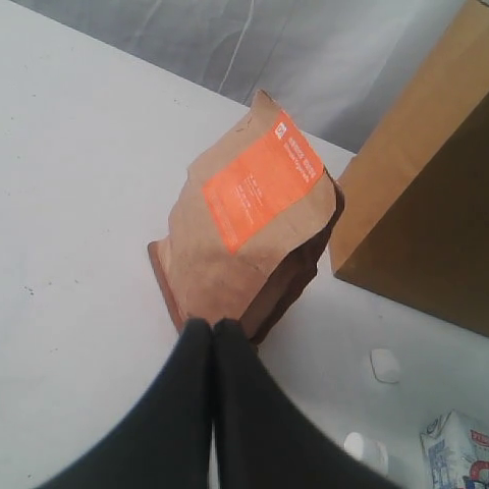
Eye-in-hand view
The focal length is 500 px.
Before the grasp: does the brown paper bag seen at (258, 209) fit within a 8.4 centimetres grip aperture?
nope

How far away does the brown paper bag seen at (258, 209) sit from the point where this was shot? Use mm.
Roughly 335 millimetres.

